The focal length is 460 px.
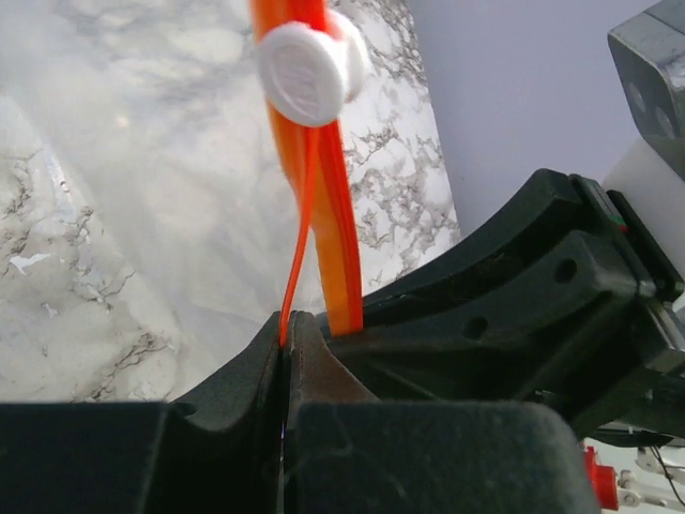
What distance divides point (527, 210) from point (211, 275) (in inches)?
8.19

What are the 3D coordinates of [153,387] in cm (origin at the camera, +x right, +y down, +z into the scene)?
(-10.8, 7.4, 25.7)

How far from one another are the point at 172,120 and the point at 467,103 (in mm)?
541

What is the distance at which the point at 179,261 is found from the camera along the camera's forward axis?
283 mm

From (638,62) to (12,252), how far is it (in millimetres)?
246

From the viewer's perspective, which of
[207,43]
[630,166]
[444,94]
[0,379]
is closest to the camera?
[630,166]

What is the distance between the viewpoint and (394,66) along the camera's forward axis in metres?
0.608

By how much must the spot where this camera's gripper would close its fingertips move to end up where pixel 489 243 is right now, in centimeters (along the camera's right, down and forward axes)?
(7.0, -2.5, 2.1)

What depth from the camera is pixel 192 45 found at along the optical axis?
315 millimetres

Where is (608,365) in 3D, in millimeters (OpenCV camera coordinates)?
(78, 32, 141)

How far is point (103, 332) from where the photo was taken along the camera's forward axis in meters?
0.235

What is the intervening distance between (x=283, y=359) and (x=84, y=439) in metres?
0.076

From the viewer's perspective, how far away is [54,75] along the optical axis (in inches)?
9.04

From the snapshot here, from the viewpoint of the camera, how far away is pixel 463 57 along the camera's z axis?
2.307 ft

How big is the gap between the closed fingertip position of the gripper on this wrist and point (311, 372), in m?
0.056

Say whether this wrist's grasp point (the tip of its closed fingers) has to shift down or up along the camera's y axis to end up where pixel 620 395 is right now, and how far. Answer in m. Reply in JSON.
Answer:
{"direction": "down", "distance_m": 0.021}

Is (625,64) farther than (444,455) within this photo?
Yes

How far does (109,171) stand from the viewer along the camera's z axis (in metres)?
0.250

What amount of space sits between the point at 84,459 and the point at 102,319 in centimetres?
23.4

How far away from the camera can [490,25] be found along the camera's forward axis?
676 mm

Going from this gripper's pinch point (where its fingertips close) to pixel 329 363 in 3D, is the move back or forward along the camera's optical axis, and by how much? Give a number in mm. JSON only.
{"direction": "back", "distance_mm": 50}

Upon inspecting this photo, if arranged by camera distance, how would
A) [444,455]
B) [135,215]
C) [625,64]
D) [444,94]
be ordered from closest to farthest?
1. [444,455]
2. [625,64]
3. [135,215]
4. [444,94]

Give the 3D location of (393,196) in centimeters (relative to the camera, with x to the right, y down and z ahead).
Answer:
(5.9, -7.1, 55.5)

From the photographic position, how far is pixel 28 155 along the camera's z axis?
215 mm

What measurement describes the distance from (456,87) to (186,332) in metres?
0.598

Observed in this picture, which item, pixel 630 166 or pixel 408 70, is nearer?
pixel 630 166

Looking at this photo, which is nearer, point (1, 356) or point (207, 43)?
point (1, 356)
